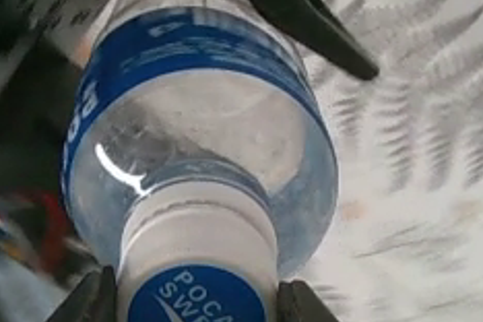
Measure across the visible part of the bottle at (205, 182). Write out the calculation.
Physical size ≈ 6.8 cm
Opposite edges: (73, 117), (321, 239)
Size in pixels = √((321 - 73)² + (239 - 117)²) = 276 px
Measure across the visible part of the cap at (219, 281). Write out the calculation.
Physical size ≈ 2.8 cm
Opposite edges: (118, 281), (277, 281)
Size in pixels = 277 - 118 = 159 px
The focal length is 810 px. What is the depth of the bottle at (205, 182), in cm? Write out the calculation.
Distance from the camera = focal length · physical size / size in pixels = 810 · 6.8 / 276 = 20.0 cm
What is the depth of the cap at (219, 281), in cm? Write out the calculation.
Distance from the camera = focal length · physical size / size in pixels = 810 · 2.8 / 159 = 14.3 cm
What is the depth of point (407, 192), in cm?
41.2
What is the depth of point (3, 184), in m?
0.228
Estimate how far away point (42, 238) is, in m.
0.539
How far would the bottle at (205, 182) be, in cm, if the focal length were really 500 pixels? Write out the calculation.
Distance from the camera = focal length · physical size / size in pixels = 500 · 6.8 / 276 = 12.3 cm
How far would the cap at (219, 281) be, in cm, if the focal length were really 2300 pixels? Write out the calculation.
Distance from the camera = focal length · physical size / size in pixels = 2300 · 2.8 / 159 = 40.5 cm
